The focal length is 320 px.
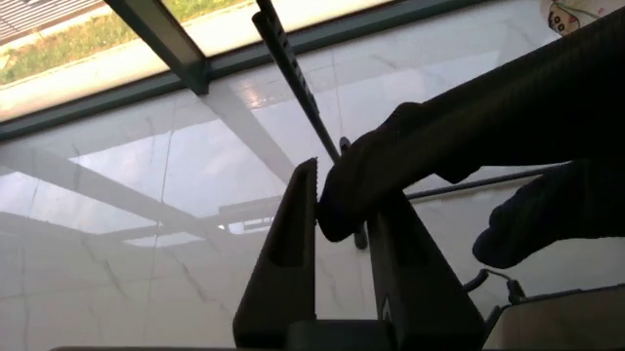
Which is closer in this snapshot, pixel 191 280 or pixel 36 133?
pixel 191 280

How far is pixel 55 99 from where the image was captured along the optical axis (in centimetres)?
121.2

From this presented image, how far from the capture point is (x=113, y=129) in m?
1.171

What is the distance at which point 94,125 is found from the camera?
120.4cm

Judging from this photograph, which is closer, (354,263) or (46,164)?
(354,263)

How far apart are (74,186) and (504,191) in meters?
1.368

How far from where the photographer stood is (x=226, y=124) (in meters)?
1.046

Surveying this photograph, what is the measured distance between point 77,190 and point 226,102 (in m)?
0.614

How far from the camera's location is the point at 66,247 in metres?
1.034

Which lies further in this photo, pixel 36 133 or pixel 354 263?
pixel 36 133

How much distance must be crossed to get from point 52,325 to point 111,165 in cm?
52.0

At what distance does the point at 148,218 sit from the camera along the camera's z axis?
990mm

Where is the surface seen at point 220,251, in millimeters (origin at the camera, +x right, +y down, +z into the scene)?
(-259, 212, 897)

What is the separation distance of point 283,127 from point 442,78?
49.0 centimetres

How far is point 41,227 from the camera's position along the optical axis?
1.091 metres

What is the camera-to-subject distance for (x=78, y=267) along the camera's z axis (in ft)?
3.266

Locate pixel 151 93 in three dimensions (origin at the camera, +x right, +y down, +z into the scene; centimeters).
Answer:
(-57.9, -30.1, 114.3)

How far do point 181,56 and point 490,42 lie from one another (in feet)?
3.041

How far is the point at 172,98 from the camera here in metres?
1.143

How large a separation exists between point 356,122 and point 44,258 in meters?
1.112

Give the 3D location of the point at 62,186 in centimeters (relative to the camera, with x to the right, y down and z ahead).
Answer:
(-90.4, 3.9, 113.9)
